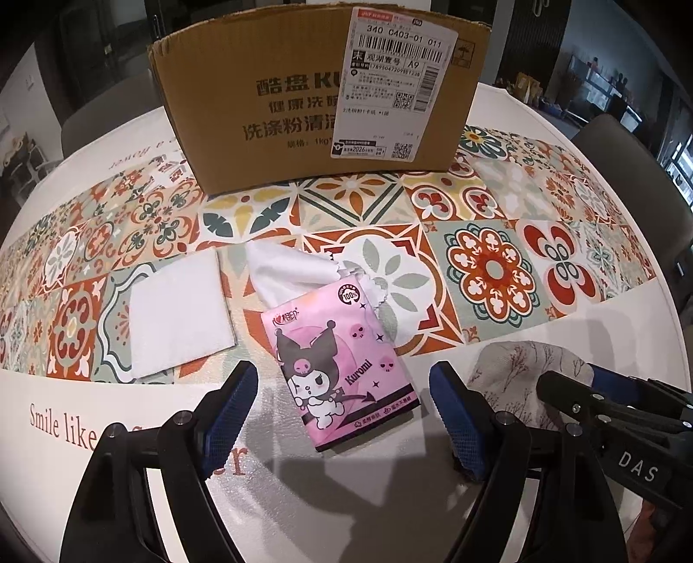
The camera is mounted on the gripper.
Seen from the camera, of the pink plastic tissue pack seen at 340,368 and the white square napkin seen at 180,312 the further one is the white square napkin.
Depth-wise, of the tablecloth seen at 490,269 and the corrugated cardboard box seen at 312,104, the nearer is the corrugated cardboard box.
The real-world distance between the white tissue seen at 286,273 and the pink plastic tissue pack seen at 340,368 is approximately 2.7 in.
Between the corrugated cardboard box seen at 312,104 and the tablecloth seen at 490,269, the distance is 6.8 in.
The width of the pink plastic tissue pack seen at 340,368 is 2.0 in.
